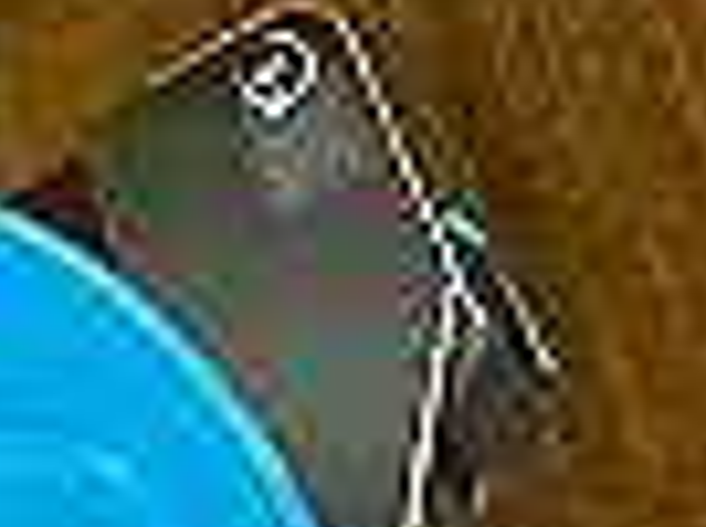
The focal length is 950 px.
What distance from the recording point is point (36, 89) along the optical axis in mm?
1073

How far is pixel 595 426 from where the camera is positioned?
854 millimetres

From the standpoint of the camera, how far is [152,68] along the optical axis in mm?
1027

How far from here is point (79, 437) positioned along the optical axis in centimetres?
18.5

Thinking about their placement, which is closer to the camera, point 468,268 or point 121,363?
point 121,363

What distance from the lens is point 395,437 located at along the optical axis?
0.586 m

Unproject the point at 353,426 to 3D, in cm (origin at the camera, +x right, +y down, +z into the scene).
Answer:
(-0.1, 10.2, 59.6)

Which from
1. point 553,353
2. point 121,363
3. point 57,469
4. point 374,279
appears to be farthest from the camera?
point 553,353

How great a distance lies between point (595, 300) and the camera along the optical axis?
86.7cm

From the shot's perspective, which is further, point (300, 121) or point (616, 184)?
point (616, 184)

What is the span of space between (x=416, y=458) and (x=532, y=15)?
0.486 metres

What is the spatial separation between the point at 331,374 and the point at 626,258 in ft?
1.173

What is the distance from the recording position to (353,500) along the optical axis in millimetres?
587

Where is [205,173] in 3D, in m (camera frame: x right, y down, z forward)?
(-0.106, -0.064, 0.680)

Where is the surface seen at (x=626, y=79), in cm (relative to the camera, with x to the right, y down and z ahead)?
(22.7, -15.5, 88.0)

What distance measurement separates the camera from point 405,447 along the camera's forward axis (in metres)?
0.583

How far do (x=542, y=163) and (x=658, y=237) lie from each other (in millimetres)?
116

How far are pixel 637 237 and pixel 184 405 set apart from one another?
760 millimetres

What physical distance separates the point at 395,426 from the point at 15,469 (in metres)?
0.412

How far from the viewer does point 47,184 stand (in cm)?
79.7

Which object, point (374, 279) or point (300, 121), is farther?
point (300, 121)

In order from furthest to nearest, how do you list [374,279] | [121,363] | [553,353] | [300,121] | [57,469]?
1. [553,353]
2. [300,121]
3. [374,279]
4. [57,469]
5. [121,363]

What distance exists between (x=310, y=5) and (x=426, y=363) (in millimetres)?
268
